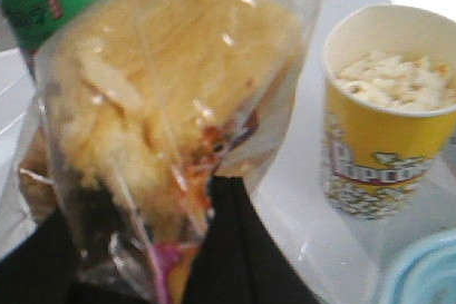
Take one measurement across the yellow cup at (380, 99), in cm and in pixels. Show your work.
Actual size ≈ 19.0 cm
Edges: (322, 186), (438, 14)
Apparent size = √((438 − 322)² + (186 − 14)²) = 207 px
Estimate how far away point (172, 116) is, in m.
0.105
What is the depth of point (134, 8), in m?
0.132
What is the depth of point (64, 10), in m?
0.299
